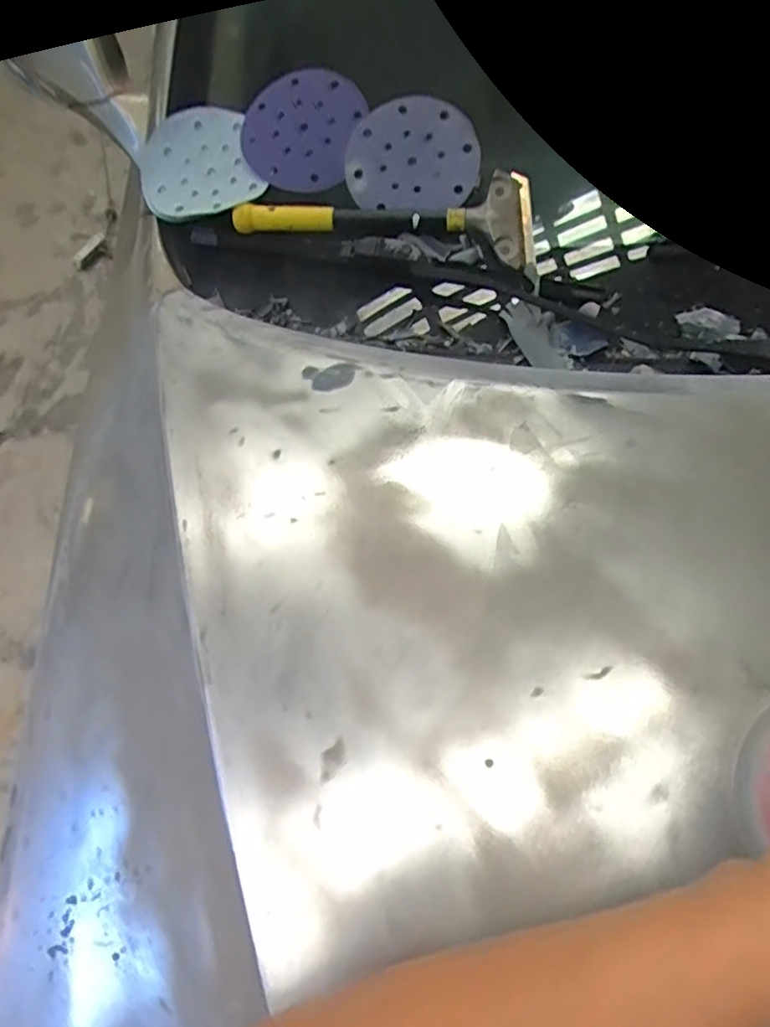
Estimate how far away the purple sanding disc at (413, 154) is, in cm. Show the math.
Edges: (345, 154), (481, 154)
Actual span ≈ 14.6 cm
Span in the image = 481 - 345 = 136 px
Focal length ≈ 580 px
Depth = focal length * actual span / span in the image = 580 * 14.6 / 136 = 62.3 cm
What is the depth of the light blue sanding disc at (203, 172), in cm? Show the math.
Edges: (140, 184), (241, 147)
Actual span ≈ 11.8 cm
Span in the image = sqrt((241 - 140)^2 + (184 - 147)^2) = 108 px
Depth = focal length * actual span / span in the image = 580 * 11.8 / 108 = 63.4 cm
